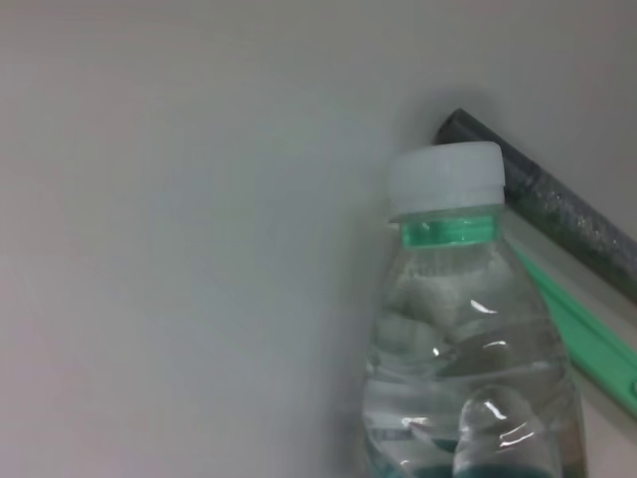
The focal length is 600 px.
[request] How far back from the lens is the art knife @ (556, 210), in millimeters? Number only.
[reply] 195
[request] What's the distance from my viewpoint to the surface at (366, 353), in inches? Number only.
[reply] 7.6
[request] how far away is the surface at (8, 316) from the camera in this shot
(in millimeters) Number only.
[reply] 181
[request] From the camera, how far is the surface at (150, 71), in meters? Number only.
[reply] 0.185
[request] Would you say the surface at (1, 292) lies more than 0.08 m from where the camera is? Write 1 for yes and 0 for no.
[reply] 1
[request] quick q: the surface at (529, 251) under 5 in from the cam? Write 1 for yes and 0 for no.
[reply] 0
